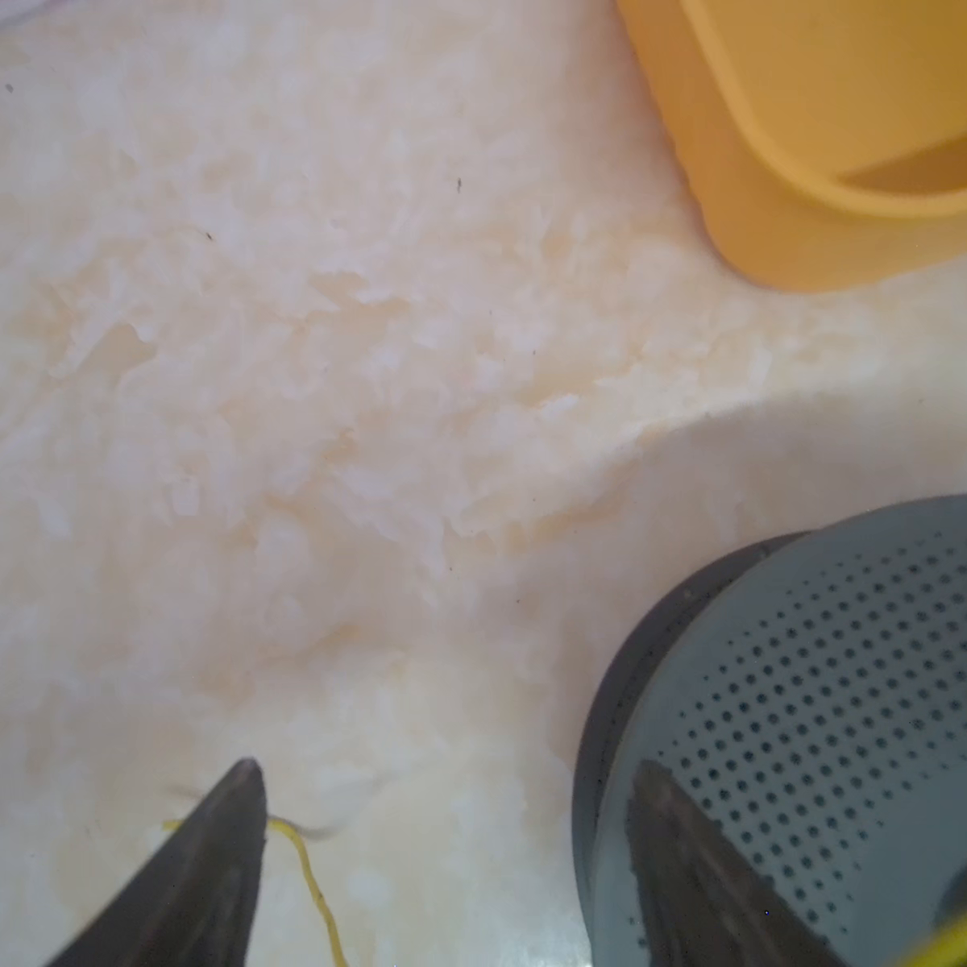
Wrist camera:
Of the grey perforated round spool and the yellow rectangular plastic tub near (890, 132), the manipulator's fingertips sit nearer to the grey perforated round spool.
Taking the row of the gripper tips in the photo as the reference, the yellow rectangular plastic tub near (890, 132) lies above it.
